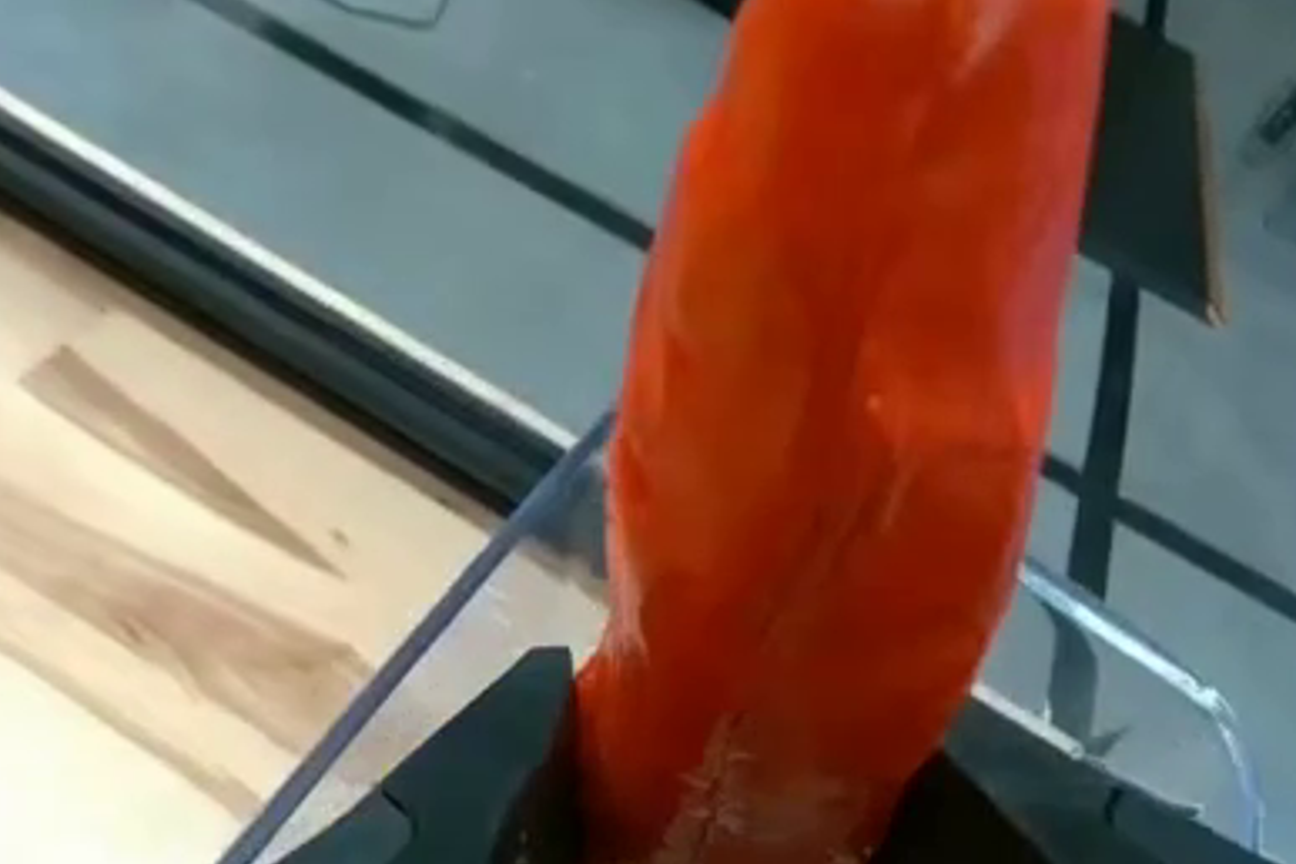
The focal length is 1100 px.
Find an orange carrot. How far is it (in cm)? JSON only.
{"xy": [845, 440], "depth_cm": 6.8}
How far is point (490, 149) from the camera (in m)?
1.85
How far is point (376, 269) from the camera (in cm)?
158.2
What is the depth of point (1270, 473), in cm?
203.3
